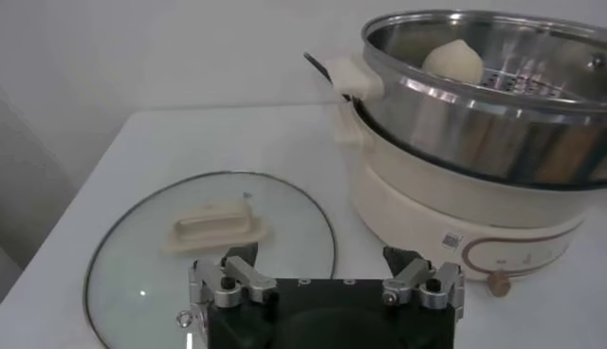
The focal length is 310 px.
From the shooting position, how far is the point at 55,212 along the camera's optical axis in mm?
753

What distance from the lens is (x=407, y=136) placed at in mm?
296

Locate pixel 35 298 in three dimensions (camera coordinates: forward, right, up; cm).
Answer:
(32.4, -28.3, -12.8)

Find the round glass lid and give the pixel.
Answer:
[142, 256]

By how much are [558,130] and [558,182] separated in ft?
0.178

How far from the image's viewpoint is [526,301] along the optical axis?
340 mm

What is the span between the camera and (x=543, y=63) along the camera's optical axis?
40.0 centimetres

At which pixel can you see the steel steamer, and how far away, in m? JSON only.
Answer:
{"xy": [473, 104], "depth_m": 0.246}

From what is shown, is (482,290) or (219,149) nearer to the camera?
(482,290)

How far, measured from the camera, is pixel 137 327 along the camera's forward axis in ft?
0.984

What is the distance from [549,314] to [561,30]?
0.330 meters

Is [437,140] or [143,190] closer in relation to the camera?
[437,140]

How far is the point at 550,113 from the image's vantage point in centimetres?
22.9

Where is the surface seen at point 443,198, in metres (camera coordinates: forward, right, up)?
(0.305, 0.136, -0.022)

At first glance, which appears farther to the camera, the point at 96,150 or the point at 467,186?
the point at 96,150

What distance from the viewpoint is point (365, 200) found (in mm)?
395

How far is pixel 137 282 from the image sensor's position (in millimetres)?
336

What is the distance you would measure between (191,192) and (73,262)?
6.15 inches

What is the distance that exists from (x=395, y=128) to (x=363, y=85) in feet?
0.170
